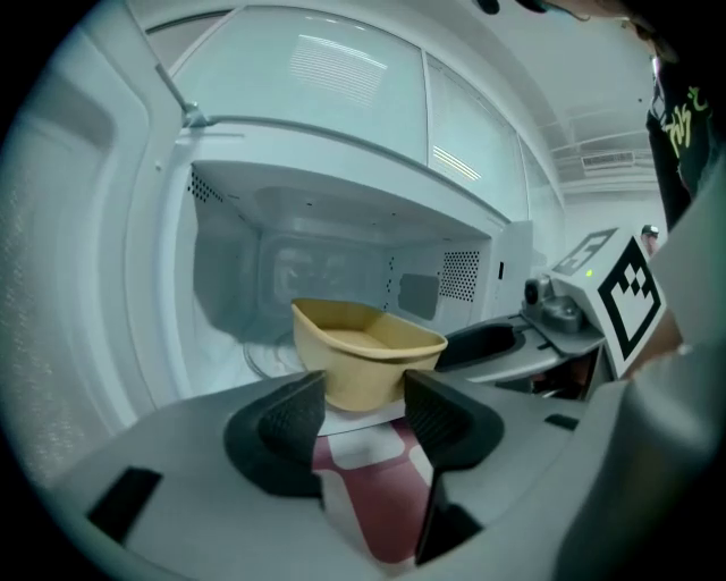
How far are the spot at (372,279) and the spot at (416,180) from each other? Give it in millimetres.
roughly 305 mm

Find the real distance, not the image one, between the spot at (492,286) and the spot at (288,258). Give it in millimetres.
About 365 mm.

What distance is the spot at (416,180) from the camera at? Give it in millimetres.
Looks like 122 mm.

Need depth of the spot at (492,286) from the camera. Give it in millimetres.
I'd say 183 mm.

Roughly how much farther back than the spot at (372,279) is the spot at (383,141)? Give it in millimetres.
My estimate is 72 mm.

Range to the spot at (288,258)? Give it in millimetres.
Roughly 343 mm from the viewpoint.

